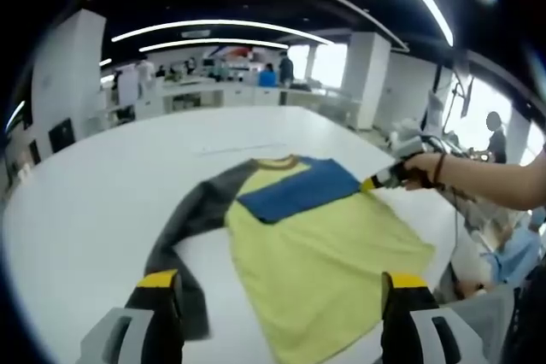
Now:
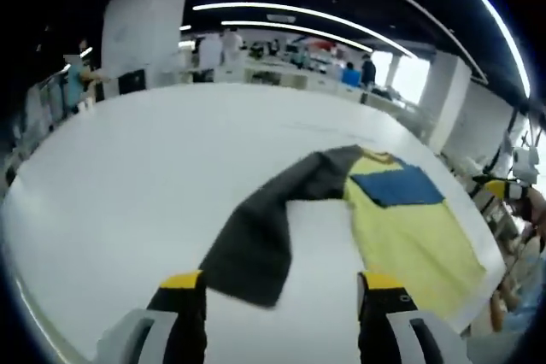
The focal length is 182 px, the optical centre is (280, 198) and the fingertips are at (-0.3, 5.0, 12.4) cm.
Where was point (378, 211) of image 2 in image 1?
[265, 230]
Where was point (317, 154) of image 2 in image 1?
[202, 185]
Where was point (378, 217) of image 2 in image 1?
[266, 236]
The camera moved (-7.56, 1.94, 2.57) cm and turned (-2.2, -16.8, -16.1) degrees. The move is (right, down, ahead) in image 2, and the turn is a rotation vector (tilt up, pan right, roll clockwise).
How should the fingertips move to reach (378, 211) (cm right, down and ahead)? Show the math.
In image 1: (265, 230)
Lens distortion: too large to triangulate
Estimated depth ≈ 26.7 cm
Right of the camera ≈ 15.9 cm
Down from the camera ≈ 2.2 cm
From the fingertips = (right, down, depth) − fingertips = (15.9, 2.2, 26.7) − (-0.3, 5.0, 12.4) = (16.2, -2.8, 14.3) cm
Would the fingertips close on that exact spot? no
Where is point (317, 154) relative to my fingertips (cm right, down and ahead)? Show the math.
In image 1: (202, 185)
Lens distortion: too large to triangulate
Estimated depth ≈ 33.8 cm
Right of the camera ≈ 7.1 cm
Down from the camera ≈ -8.4 cm
From the fingertips = (right, down, depth) − fingertips = (7.1, -8.4, 33.8) − (-0.3, 5.0, 12.4) = (7.4, -13.4, 21.4) cm
Would the fingertips close on that exact spot? no
